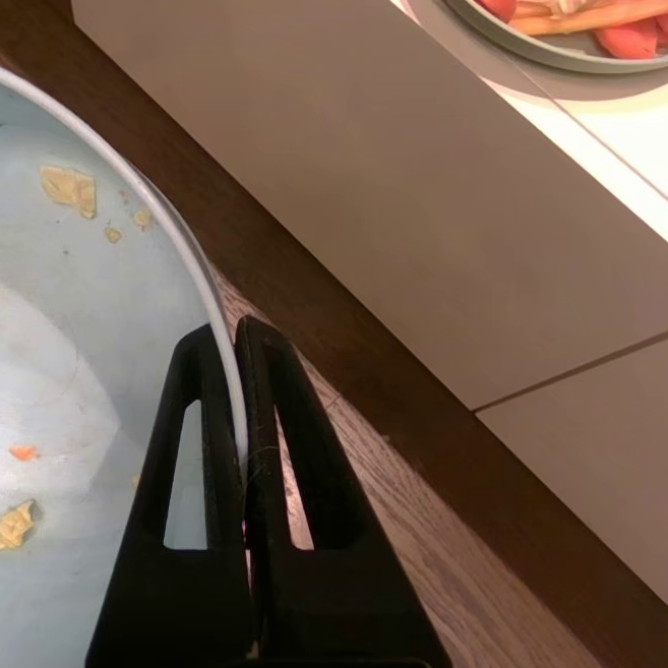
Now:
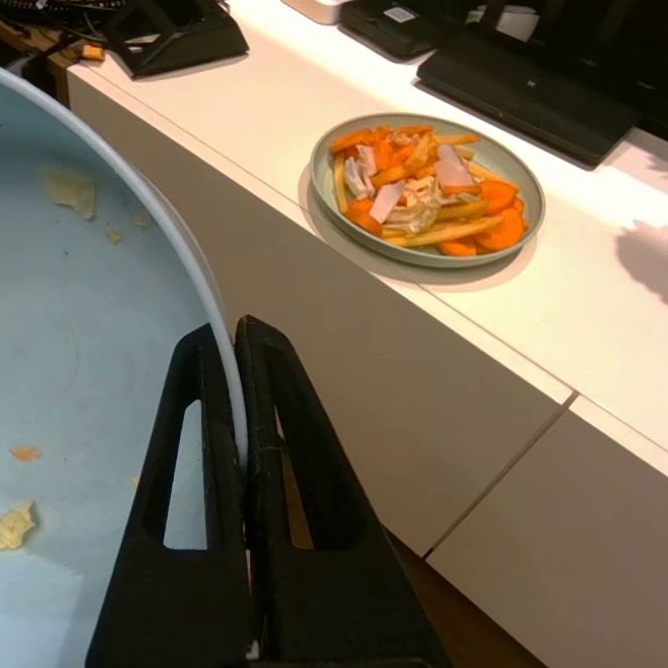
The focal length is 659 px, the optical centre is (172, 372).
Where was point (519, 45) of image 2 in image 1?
out of view
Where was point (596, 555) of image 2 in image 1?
out of view
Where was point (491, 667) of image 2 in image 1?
[526, 511]
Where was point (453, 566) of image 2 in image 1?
[511, 428]
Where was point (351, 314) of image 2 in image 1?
[442, 136]
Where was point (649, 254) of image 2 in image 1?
out of view
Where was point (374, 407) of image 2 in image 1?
[451, 254]
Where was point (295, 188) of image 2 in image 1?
out of view
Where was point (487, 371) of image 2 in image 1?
[635, 241]
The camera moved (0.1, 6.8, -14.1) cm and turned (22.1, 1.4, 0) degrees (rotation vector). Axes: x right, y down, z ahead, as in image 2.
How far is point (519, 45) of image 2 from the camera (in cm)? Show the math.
Match in image 1: out of view, so can't triangulate
Depth ~ 69.9 cm
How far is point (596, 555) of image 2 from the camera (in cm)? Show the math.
Match in image 1: out of view, so can't triangulate
Depth ~ 51.5 cm
